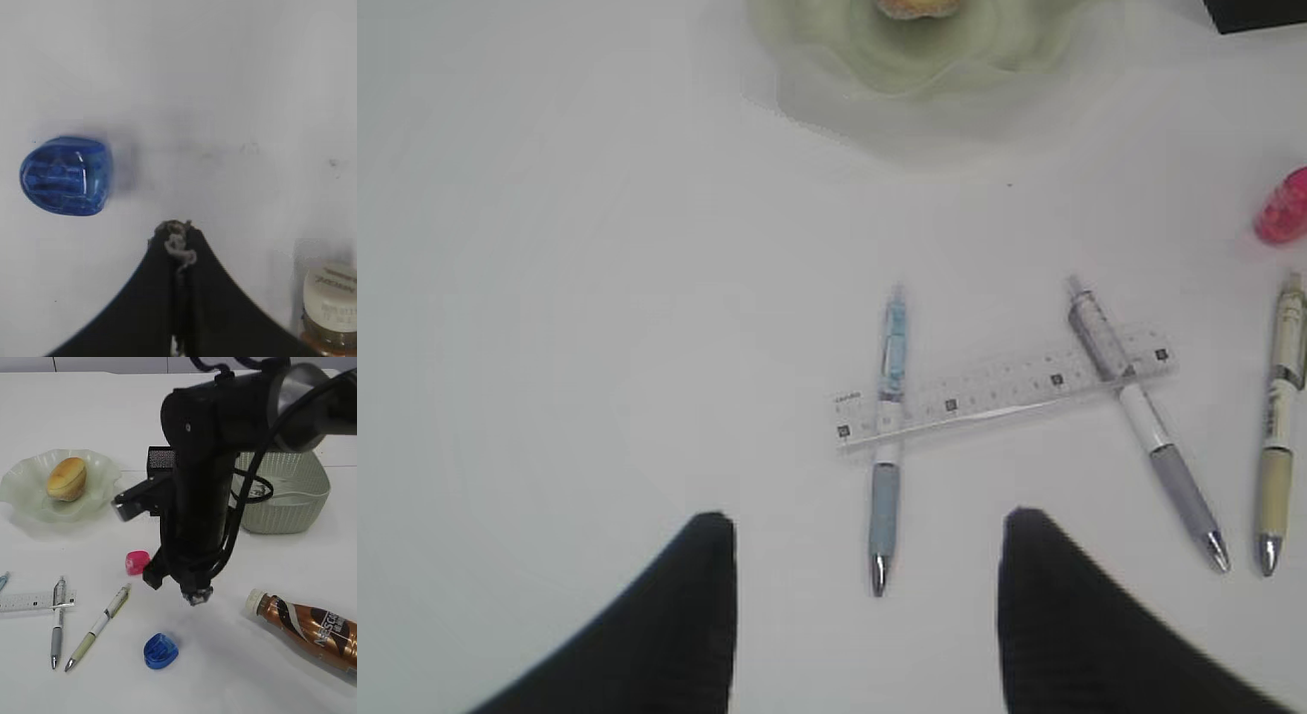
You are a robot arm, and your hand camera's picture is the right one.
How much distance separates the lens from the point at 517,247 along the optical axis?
17.76 inches

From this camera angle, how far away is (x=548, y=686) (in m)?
0.077

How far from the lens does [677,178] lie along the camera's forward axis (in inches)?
18.31

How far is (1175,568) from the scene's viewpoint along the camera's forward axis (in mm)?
352

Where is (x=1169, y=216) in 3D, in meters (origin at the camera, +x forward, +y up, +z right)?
(0.432, 0.073, 0.174)

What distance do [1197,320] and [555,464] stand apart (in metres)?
0.310

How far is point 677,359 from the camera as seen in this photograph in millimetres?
413

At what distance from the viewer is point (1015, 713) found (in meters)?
0.109

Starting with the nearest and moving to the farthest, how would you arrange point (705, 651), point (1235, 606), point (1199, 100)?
point (705, 651)
point (1235, 606)
point (1199, 100)

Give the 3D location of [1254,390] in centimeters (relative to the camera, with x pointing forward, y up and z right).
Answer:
(38.5, -1.6, 19.3)

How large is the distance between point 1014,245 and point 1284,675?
0.733 feet

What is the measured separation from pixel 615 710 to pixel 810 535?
0.300 meters

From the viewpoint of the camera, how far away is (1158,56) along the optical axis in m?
0.482

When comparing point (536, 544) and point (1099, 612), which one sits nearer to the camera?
point (1099, 612)

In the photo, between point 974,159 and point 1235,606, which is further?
point 974,159

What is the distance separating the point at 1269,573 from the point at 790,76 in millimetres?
356

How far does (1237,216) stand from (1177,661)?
40.4 cm

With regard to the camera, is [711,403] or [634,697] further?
[711,403]

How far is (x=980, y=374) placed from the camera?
1.273ft

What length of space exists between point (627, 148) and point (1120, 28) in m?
0.294

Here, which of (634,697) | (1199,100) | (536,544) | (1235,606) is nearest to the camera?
(634,697)

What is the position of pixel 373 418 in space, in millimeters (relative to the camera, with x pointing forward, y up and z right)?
(410, -29, -218)

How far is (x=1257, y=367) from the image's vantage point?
39.0cm
